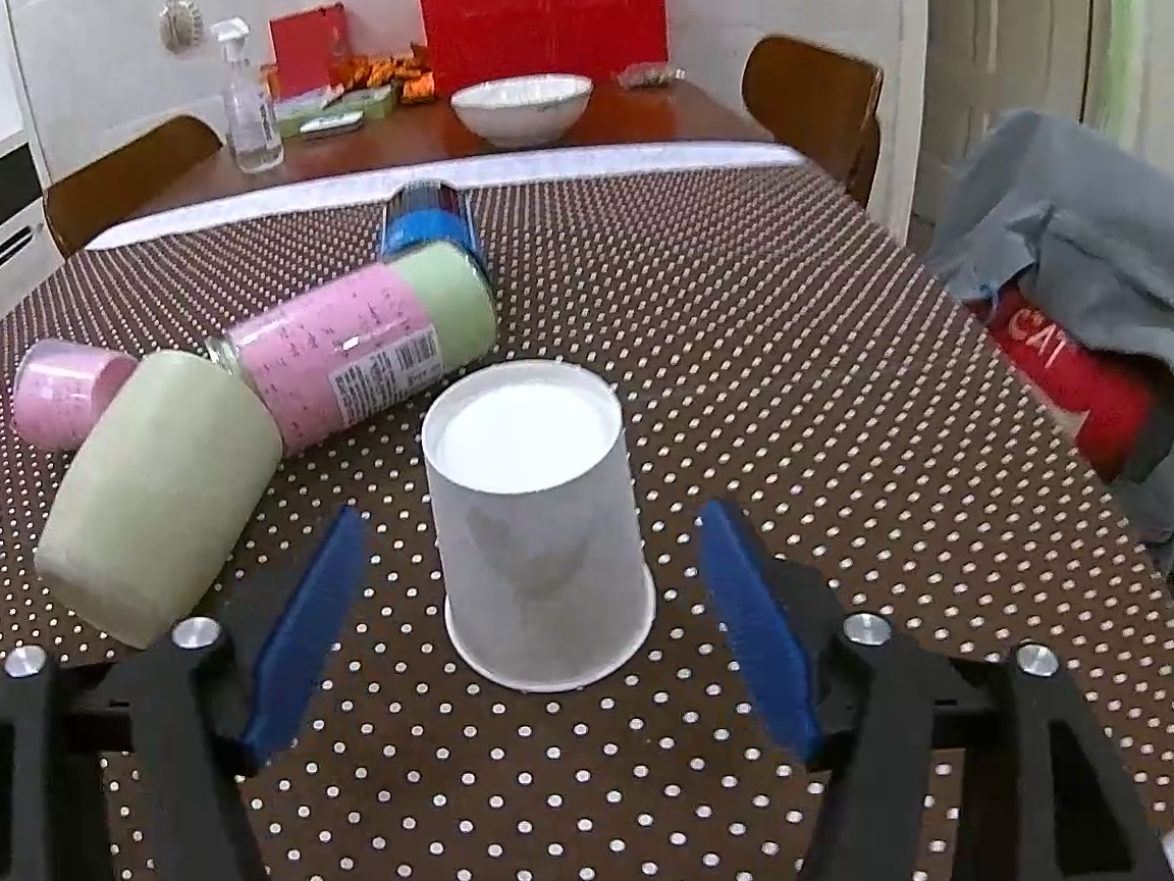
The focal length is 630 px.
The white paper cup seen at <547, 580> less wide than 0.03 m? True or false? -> False.
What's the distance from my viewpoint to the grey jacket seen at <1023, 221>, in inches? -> 18.3 in.
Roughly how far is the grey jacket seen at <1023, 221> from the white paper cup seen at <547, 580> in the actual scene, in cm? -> 59.1 cm.
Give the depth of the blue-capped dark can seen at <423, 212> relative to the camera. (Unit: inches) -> 14.5 in.
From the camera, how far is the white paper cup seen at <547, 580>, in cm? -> 16.0 cm.
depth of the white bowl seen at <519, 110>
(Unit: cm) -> 66.1 cm.
